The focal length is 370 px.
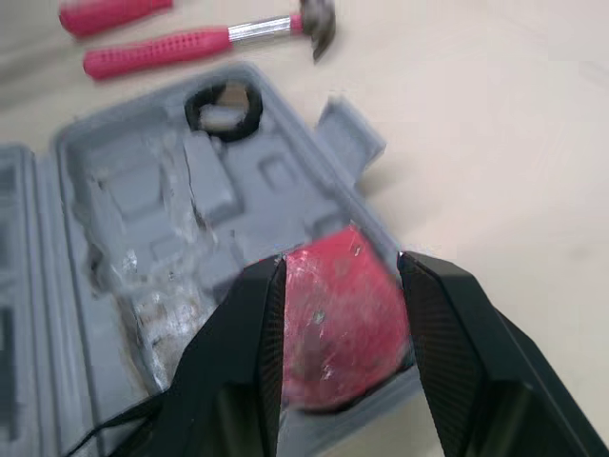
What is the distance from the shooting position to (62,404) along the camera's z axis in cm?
13.0

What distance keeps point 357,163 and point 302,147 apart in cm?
3.8

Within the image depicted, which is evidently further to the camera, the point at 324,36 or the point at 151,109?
the point at 324,36

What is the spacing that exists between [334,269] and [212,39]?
8.29 inches

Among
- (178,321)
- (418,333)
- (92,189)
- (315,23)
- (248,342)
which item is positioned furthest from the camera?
(315,23)

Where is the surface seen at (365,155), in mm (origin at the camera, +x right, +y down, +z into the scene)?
(29, -34, 178)

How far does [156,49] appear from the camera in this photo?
26.6 cm

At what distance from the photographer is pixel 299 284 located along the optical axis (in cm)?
14.5

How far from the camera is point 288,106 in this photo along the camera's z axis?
220 mm

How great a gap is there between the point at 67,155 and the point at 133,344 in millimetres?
118

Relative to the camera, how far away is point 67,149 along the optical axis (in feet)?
0.665

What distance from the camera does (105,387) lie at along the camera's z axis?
13.6cm

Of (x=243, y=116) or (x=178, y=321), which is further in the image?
(x=243, y=116)

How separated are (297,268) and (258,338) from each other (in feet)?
0.278

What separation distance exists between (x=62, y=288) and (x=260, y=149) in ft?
0.394

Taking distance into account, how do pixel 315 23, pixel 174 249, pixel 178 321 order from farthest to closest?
pixel 315 23, pixel 174 249, pixel 178 321

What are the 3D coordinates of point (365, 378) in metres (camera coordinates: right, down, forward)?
(0.020, 0.050, 0.123)

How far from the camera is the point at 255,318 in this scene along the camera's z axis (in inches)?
2.63

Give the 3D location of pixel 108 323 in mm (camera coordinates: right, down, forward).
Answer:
(-82, 40, 154)

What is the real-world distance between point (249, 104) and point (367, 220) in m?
0.107

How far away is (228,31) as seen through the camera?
0.275 metres

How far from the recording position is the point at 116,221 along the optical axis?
0.633ft

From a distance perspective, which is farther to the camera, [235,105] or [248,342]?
[235,105]
